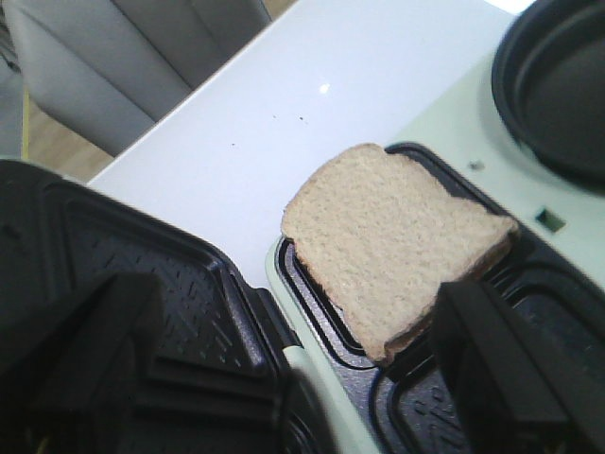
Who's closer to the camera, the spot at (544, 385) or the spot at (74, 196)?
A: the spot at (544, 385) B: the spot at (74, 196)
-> A
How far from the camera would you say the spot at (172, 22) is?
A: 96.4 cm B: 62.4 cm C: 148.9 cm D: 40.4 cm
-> A
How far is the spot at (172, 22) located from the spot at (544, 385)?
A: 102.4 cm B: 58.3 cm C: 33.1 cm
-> A
